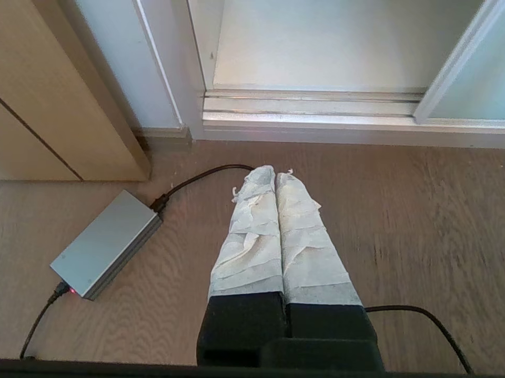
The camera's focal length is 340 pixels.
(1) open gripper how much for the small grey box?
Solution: Approximately 10.8 cm.
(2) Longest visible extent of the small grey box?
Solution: Approximately 20.6 cm.
